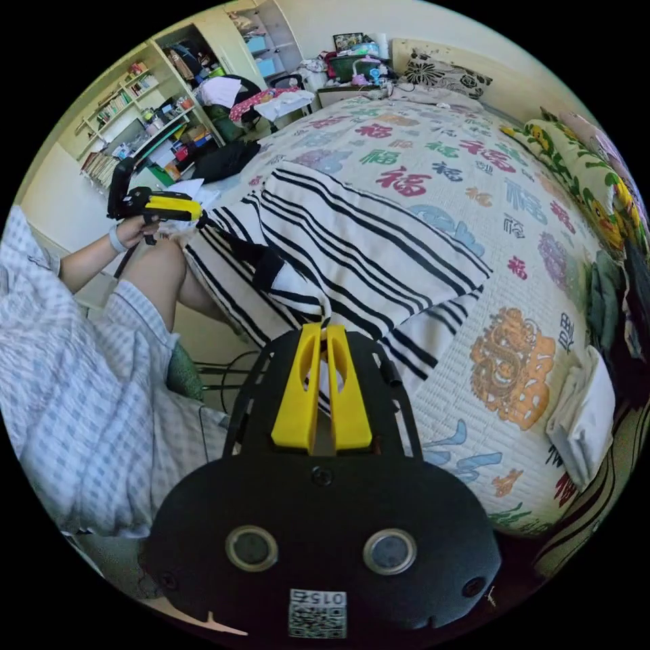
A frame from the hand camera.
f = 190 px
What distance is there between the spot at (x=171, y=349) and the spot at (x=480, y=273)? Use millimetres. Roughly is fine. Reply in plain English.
My estimate is 567 mm.

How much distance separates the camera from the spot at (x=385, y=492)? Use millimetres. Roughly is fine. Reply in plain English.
The spot at (x=385, y=492) sits about 40 mm away.

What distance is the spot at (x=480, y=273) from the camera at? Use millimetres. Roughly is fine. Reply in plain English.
About 225 mm from the camera.

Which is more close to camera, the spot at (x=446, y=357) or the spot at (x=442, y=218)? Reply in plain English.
Going with the spot at (x=446, y=357).

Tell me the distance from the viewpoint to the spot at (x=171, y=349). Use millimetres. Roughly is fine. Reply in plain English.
Estimated at 308 mm.

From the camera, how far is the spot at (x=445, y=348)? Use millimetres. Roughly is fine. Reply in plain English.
216 mm.

